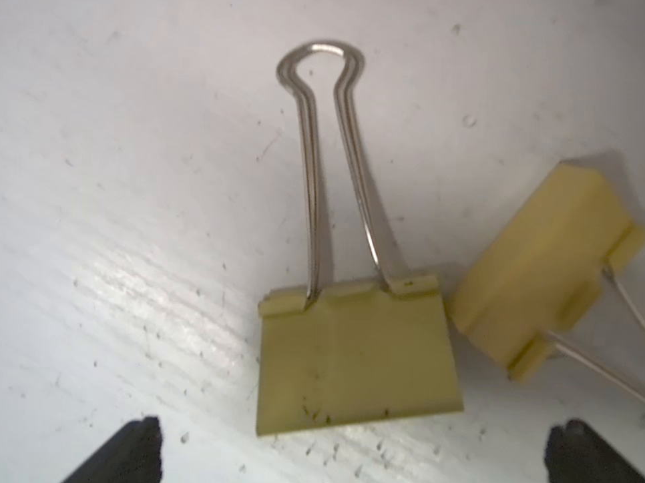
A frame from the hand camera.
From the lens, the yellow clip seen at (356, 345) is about 115 mm away.
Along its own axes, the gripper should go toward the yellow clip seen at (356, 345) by 1 mm right and 2 mm up.
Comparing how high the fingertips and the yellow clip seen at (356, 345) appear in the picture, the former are lower.
